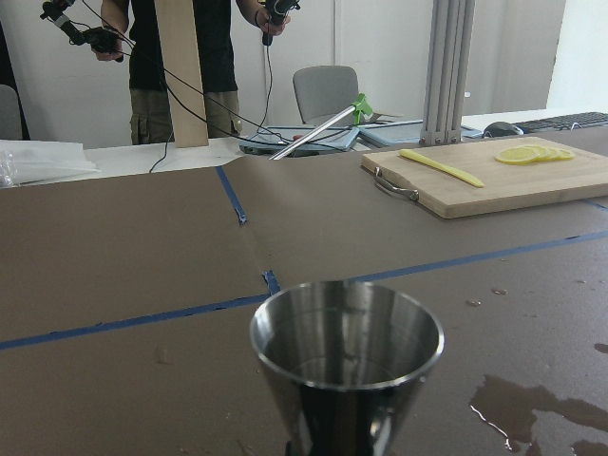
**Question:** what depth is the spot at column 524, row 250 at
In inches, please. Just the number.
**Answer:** 16.5

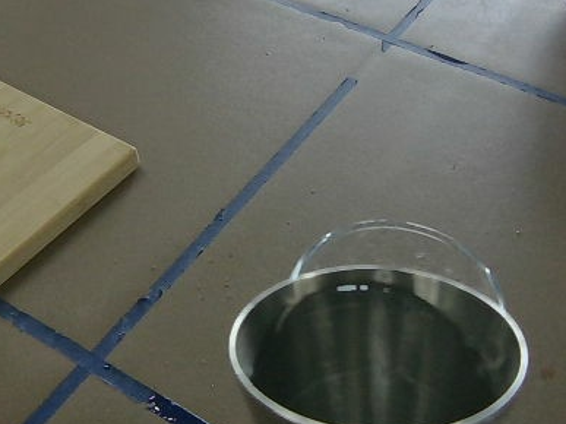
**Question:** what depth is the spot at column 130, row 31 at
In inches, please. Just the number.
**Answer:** 24.7

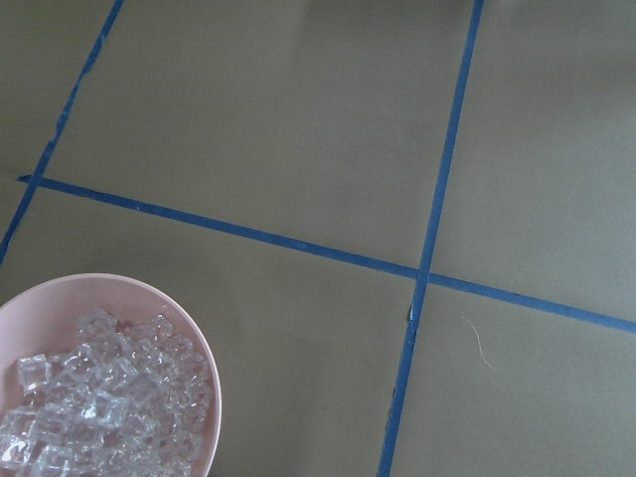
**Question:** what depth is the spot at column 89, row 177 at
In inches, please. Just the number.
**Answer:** 18.5

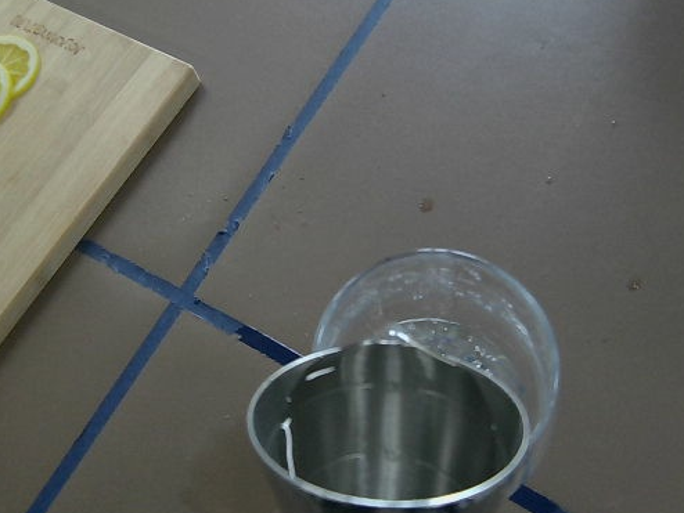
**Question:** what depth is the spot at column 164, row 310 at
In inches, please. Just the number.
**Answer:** 15.5

